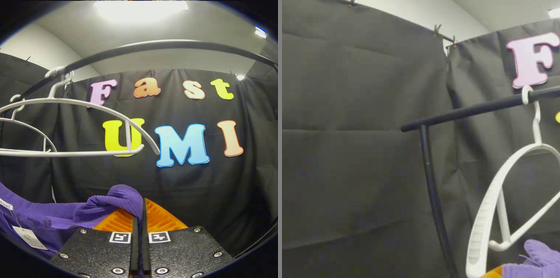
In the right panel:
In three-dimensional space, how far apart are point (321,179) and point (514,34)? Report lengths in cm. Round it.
The distance is about 120 cm.
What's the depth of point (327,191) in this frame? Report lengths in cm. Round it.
72 cm or so.
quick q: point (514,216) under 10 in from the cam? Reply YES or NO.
NO
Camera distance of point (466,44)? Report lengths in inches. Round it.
51 in, roughly.
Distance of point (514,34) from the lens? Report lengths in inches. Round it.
Close to 44 in.
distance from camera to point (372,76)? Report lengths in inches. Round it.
The camera is 39 in from point (372,76).
